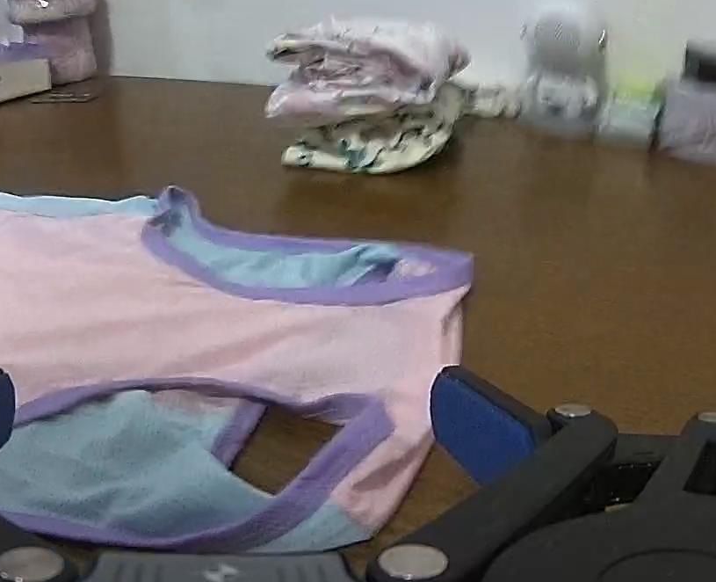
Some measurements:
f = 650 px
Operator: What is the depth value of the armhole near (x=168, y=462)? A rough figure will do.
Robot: About 9 inches
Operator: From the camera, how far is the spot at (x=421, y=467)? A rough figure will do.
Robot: About 9 inches
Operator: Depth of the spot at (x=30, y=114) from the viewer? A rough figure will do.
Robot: About 26 inches
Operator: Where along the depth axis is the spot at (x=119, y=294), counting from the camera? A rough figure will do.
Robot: About 13 inches
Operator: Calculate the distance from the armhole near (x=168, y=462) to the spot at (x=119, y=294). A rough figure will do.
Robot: About 5 inches
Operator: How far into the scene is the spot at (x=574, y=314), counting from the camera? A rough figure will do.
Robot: About 13 inches
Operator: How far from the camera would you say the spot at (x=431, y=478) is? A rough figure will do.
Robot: About 9 inches
